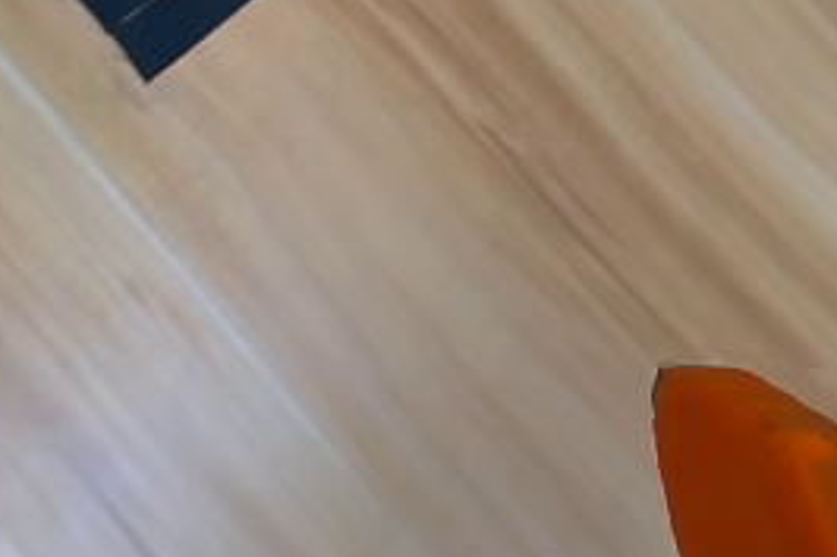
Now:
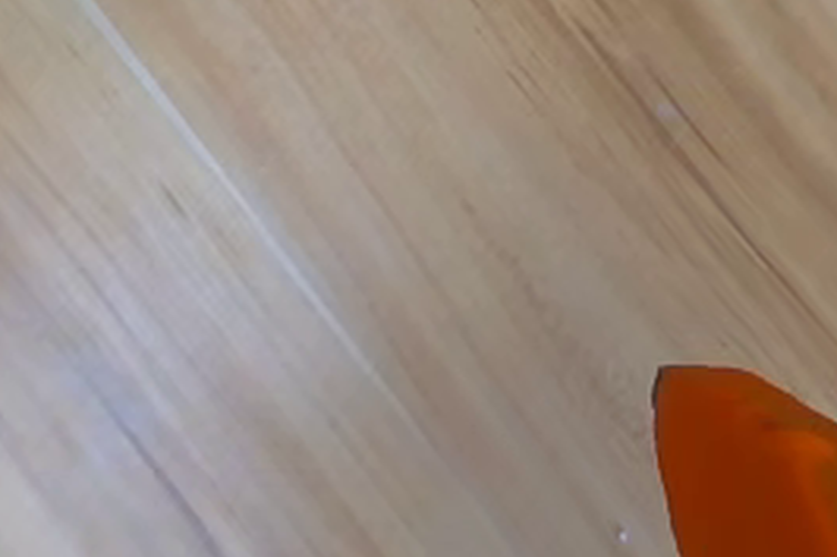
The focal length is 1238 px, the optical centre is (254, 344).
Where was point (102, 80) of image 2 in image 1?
[69, 189]
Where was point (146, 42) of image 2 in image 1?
[106, 155]
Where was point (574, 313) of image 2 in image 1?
[492, 372]
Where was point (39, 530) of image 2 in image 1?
out of view
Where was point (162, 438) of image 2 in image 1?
[133, 503]
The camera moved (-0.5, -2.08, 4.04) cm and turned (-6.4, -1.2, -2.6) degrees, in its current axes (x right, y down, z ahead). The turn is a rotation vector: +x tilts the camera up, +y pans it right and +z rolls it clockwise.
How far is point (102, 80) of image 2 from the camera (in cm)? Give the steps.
Match in image 1: (69, 189)
Lens distortion: small
With the camera's turn undone = (69, 189) rotated by (6.4, 1.2, 2.6) degrees = (102, 39)
Parallax in y = 39 − 80 = -41 px
Pixels from centre = 39 − 344 = -305 px
Depth = (focal length × move down − pixels from centre × move ahead) ÷ parallax = (1238 × (-2.08) − (-305) × 4.04) ÷ (-41) = (-2575.04 − (-1232.2)) ÷ (-41) = -1342.84 ÷ (-41) = 32.8 cm
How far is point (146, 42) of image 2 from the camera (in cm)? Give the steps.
Match in image 1: (106, 155)
Lens distortion: small
With the camera's turn undone = (106, 155) rotated by (6.4, 1.2, 2.6) degrees = (141, 5)
Parallax in y = 5 − 42 = -37 px
Pixels from centre = 5 − 344 = -339 px
Depth = (focal length × move down − pixels from centre × move ahead) ÷ parallax = (1238 × (-2.08) − (-339) × 4.04) ÷ (-37) = (-2575.04 − (-1369.56)) ÷ (-37) = -1205.48 ÷ (-37) = 32.6 cm
